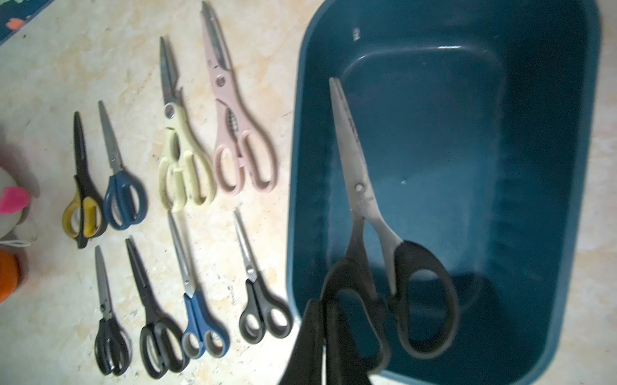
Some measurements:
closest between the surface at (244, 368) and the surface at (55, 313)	the surface at (244, 368)
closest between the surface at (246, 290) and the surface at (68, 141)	the surface at (246, 290)
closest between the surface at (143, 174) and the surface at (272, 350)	the surface at (272, 350)
